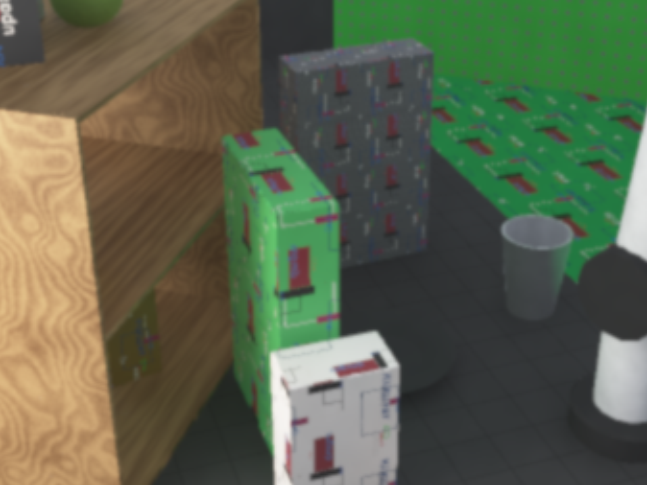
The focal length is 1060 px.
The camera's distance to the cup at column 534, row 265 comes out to 128 centimetres.
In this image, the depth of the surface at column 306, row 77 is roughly 129 centimetres.
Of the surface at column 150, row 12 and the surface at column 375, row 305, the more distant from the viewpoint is the surface at column 375, row 305.
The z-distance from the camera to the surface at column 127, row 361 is 120 centimetres.
